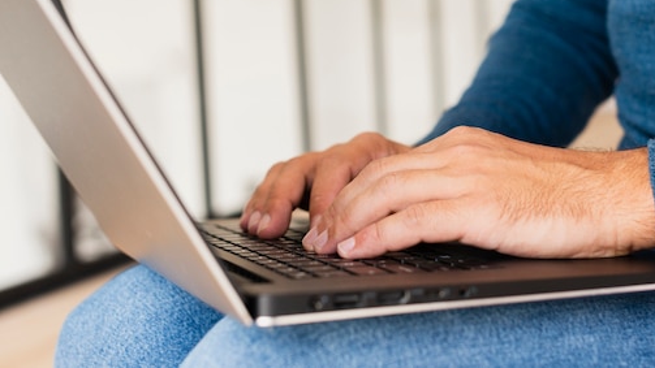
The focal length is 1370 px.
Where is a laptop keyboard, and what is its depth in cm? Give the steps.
Location: (332, 264)
Edge pixels: (205, 236), (499, 259)
Span in the image = √((499 − 205)² + (259 − 236)²) = 295 px
Actual span ≈ 15.5 cm
Distance = focal length × actual span ÷ span in the image = 1370 × 15.5 ÷ 295 = 72.0 cm
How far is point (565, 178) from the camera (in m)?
0.75
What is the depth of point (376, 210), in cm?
73.2
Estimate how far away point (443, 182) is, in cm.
72.7
